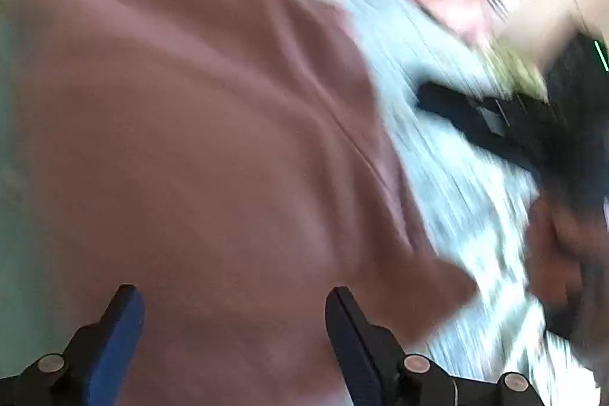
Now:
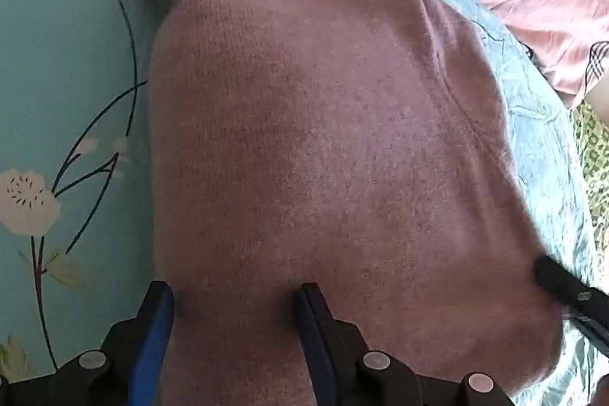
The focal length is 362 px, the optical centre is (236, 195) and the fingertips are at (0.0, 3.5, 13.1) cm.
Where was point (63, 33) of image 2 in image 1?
out of view
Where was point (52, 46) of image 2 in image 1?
out of view
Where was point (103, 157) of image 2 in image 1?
[4, 195]
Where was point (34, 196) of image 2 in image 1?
out of view
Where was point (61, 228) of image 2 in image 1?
out of view
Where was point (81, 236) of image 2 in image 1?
[2, 263]
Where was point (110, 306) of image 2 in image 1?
[35, 319]
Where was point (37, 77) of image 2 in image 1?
out of view
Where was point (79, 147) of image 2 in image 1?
out of view
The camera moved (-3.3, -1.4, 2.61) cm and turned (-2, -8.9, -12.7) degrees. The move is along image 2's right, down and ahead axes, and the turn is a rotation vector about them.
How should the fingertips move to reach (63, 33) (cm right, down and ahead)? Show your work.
Same point in image 1: out of view, so can't triangulate
Depth ≈ 15.8 cm
Right of the camera ≈ -9.0 cm
Down from the camera ≈ -8.3 cm
From the fingertips = (right, down, depth) − fingertips = (-9.0, -8.3, 15.8) − (0.0, 3.5, 13.1) = (-9.0, -11.8, 2.7) cm
Would the fingertips close on that exact spot? no
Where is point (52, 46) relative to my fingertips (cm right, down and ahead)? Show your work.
Same point in image 1: out of view, so can't triangulate
Depth ≈ 15.6 cm
Right of the camera ≈ -9.4 cm
Down from the camera ≈ -7.6 cm
From the fingertips = (right, down, depth) − fingertips = (-9.4, -7.6, 15.6) − (0.0, 3.5, 13.1) = (-9.4, -11.1, 2.5) cm
Would the fingertips close on that exact spot? no
